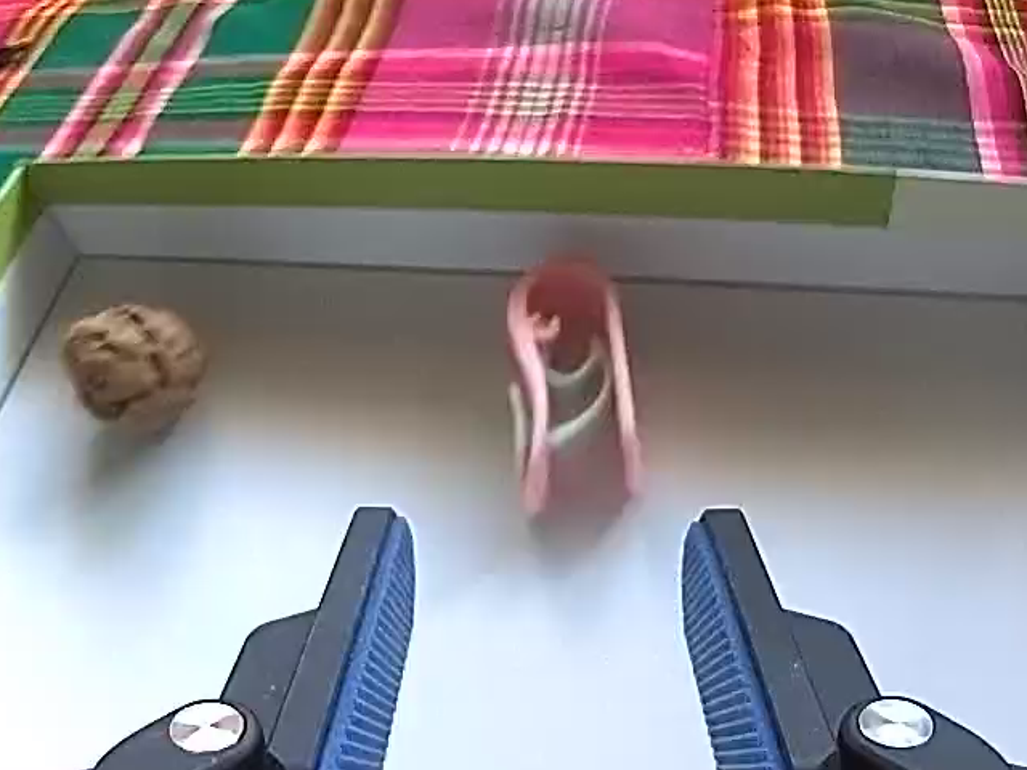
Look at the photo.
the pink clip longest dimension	46 millimetres.
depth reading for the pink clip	190 millimetres.
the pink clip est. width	22 millimetres.
